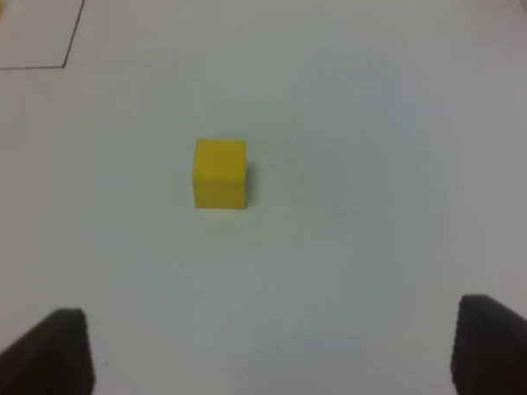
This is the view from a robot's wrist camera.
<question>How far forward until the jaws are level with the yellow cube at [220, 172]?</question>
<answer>10.5in</answer>
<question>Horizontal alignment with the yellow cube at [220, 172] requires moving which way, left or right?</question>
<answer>left</answer>
